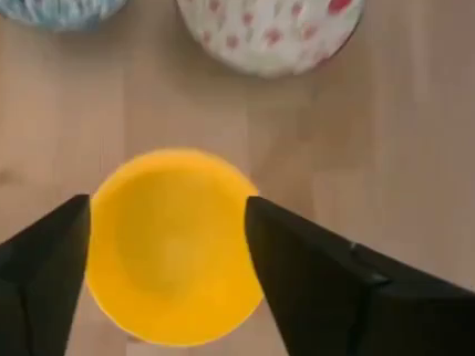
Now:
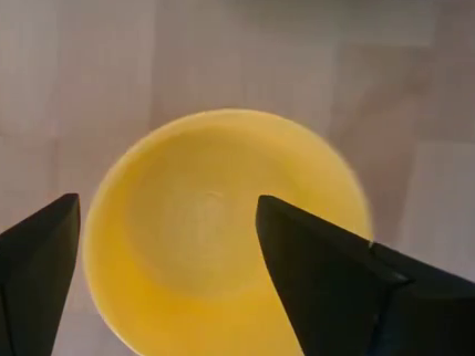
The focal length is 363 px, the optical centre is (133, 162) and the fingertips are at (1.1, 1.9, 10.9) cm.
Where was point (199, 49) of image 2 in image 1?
[154, 117]
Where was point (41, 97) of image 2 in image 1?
[49, 158]
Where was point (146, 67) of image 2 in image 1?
[119, 132]
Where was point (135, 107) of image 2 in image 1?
[113, 159]
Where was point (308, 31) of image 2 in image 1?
[225, 104]
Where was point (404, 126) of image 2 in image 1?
[302, 163]
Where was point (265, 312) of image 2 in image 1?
[222, 303]
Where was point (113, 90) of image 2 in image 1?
[97, 148]
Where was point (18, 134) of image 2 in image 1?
[33, 184]
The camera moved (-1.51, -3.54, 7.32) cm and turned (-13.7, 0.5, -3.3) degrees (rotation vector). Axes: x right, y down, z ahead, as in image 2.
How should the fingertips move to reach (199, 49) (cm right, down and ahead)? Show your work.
Same point in image 1: (154, 117)
Lens distortion: small
Corrected for the turn = (154, 117) rotated by (13.7, -0.5, 3.3) degrees = (157, 26)
Disparity in x = 157 - 199 = -42 px
Pixels from centre = 157 - 133 = 24 px
Depth = (focal length * move right - pixels from centre * move ahead) / disparity = (363 * (-1.51) - 24 * 7.32) / (-42) = (-548.13 - 175.68) / (-42) = -723.81 / (-42) = 17.2 cm
Right of the camera = (x - centre x) * depth / focal length = (199 - 133) * 17.2 / 363 = 3.1 cm
Down from the camera = (y - centre y) * depth / focal length = (49 - 162) * 17.2 / 363 = -5.4 cm
Offset = (right, down, depth) - fingertips = (3.1, -5.4, 17.2) - (1.1, 1.9, 10.9) = (2.0, -7.3, 6.3) cm
Would the fingertips close on that exact spot? no
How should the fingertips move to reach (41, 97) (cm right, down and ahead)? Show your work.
Same point in image 1: (49, 158)
Lens distortion: small
Corrected for the turn = (49, 158) rotated by (13.7, -0.5, 3.3) degrees = (46, 64)
Disparity in y = 64 - 97 = -33 px
Pixels from centre = 64 - 162 = -98 px
Depth = (focal length * move down - pixels from centre * move ahead) / disparity = (363 * (-3.54) - (-98) * 7.32) / (-33) = (-1285.02 - (-717.36)) / (-33) = -567.66 / (-33) = 17.2 cm
Right of the camera = (x - centre x) * depth / focal length = (41 - 133) * 17.2 / 363 = -4.4 cm
Down from the camera = (y - centre y) * depth / focal length = (97 - 162) * 17.2 / 363 = -3.1 cm
Offset = (right, down, depth) - fingertips = (-4.4, -3.1, 17.2) - (1.1, 1.9, 10.9) = (-5.5, -5.0, 6.3) cm
Would the fingertips close on that exact spot? no
